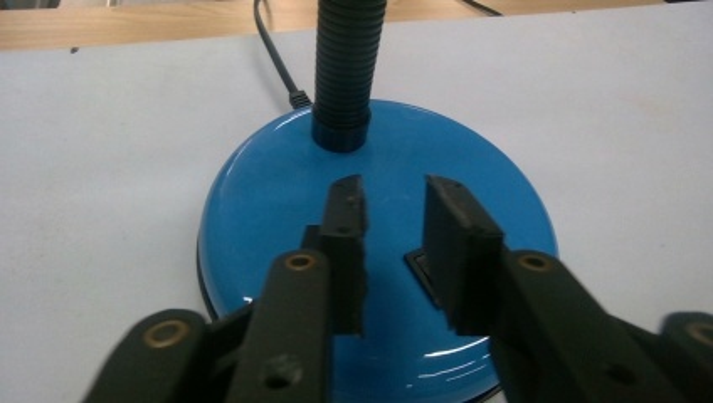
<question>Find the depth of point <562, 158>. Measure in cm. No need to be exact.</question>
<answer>~20 centimetres</answer>
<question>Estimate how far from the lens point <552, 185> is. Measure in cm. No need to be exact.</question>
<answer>~19 centimetres</answer>
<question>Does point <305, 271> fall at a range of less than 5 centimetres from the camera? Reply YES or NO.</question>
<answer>NO</answer>
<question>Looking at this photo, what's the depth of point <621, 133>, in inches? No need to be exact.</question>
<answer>~9 inches</answer>
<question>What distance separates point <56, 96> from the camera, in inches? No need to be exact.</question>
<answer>~8 inches</answer>
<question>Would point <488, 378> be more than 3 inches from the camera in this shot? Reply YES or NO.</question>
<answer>YES</answer>
